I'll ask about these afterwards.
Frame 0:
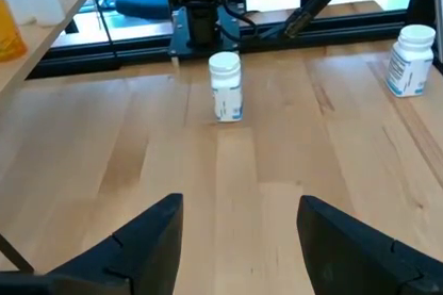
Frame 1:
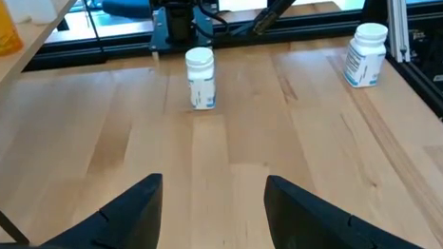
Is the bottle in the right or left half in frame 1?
Right.

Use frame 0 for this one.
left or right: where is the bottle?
Right.

